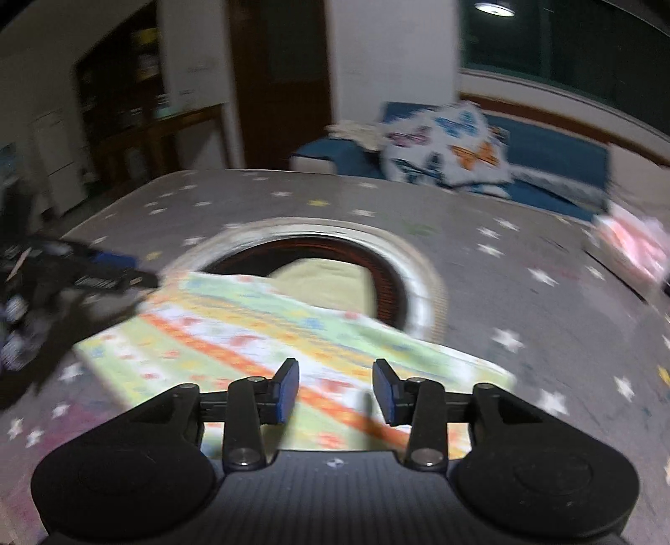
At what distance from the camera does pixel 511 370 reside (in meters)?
0.191

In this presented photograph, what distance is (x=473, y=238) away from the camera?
1.095ft

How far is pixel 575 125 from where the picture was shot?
1362 millimetres

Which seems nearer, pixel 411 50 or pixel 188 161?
pixel 411 50

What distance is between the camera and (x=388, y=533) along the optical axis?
0.121 ft

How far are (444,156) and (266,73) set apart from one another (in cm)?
166.4

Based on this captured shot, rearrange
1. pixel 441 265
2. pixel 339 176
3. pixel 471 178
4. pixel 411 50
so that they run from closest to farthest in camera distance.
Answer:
pixel 441 265 < pixel 339 176 < pixel 471 178 < pixel 411 50

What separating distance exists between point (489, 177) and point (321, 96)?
138.8 cm

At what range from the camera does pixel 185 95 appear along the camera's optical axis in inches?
86.86

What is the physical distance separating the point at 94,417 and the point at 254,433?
0.208m

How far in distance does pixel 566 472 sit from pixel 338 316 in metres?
0.202

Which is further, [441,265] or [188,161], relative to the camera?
[188,161]

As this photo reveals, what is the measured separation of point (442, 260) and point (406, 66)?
1.789m

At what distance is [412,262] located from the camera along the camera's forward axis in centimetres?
30.1

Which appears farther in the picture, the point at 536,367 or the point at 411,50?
the point at 411,50

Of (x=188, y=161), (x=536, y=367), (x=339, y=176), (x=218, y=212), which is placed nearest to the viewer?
(x=536, y=367)

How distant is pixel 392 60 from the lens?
4.868 ft

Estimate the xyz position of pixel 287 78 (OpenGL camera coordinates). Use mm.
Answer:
(-348, 1576, -1919)

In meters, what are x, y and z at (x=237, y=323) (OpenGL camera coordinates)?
(-0.076, -0.025, -0.237)

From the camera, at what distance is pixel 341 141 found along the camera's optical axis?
125.4 cm

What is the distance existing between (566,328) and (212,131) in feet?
9.397

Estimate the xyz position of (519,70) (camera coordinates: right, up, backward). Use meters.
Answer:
(1.250, 1.490, -1.434)

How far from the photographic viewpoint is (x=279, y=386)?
0.101 metres
